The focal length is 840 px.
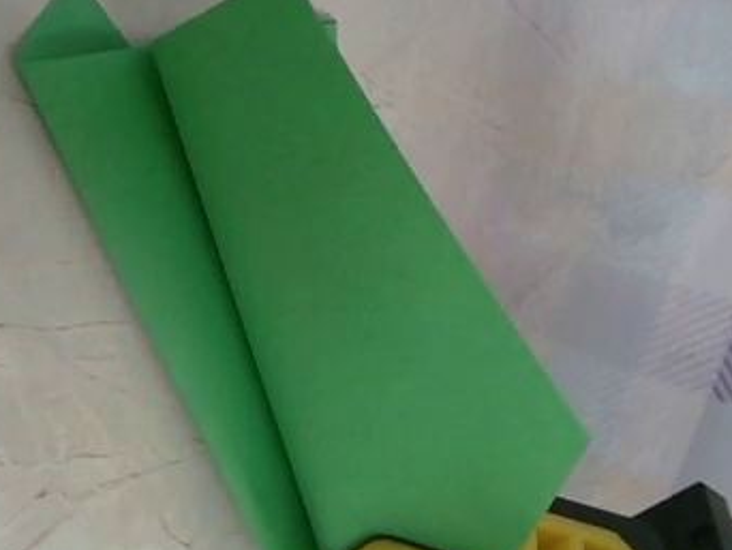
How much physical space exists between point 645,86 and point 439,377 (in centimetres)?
24.6

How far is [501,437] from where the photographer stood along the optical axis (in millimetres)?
153

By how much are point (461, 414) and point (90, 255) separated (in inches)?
2.77

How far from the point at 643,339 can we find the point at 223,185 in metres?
0.379

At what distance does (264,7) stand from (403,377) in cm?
6.7

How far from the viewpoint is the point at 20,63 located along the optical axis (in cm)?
11.6

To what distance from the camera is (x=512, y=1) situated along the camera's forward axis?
0.789 feet

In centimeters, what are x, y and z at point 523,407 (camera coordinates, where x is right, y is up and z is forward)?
(2.6, -2.3, 14.9)

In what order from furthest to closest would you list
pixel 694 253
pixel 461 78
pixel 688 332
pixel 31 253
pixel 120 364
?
pixel 688 332 > pixel 694 253 > pixel 461 78 > pixel 120 364 > pixel 31 253

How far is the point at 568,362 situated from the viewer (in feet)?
1.241

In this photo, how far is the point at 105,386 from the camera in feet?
0.489

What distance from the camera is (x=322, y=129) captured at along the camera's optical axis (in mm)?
131

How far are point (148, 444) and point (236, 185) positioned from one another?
0.191ft

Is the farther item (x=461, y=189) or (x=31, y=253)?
(x=461, y=189)

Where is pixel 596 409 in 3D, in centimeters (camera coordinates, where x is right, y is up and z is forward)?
(11.3, -6.8, 43.9)

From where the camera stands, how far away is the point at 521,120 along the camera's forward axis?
26.7 centimetres

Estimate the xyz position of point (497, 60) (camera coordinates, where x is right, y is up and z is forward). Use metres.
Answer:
(0.036, 0.059, 0.243)

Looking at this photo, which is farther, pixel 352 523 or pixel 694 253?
pixel 694 253

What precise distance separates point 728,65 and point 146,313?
39.2 centimetres

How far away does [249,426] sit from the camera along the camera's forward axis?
0.584ft

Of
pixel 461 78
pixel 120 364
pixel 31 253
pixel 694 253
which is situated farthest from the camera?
pixel 694 253

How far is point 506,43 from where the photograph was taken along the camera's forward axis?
24.4 centimetres

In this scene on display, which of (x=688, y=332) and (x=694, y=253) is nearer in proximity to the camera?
(x=694, y=253)
